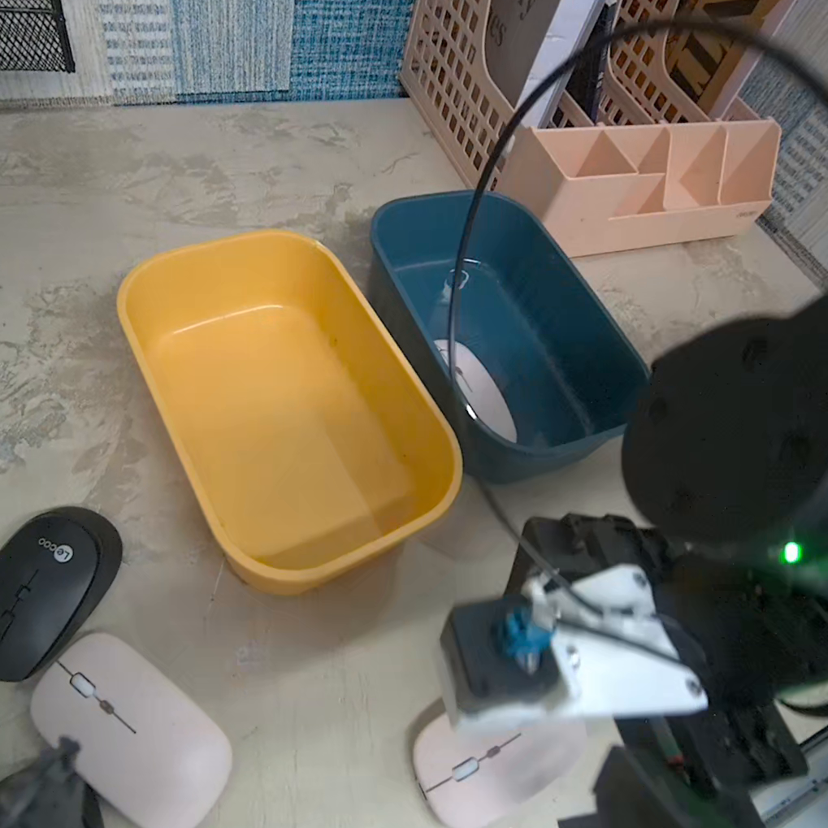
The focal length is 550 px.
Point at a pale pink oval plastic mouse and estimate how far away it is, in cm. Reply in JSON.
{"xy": [152, 759], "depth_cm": 28.4}
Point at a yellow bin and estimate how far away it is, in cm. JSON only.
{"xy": [309, 431], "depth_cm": 40.1}
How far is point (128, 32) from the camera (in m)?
0.531
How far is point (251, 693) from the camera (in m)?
0.316
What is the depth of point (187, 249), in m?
0.384
